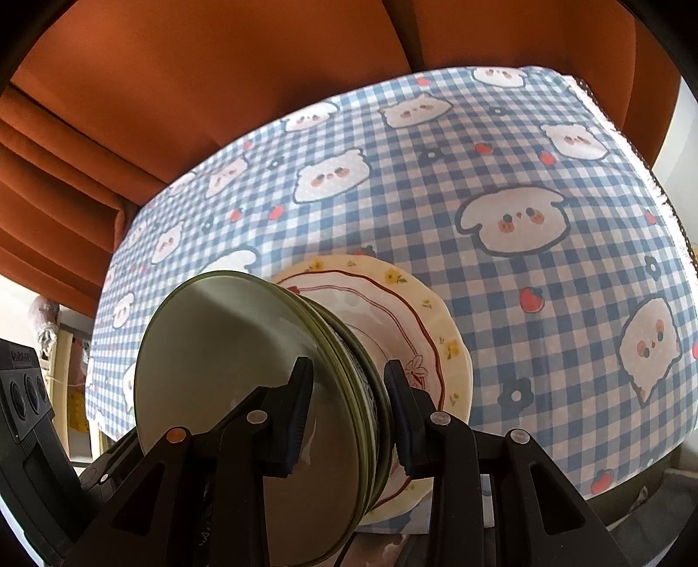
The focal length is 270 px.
the surface at [209, 315] z-depth - 12.1 cm
range the surface at [559, 353] to the surface at [449, 379] - 10.6 cm
the surface at [419, 285] depth value - 17.8 cm
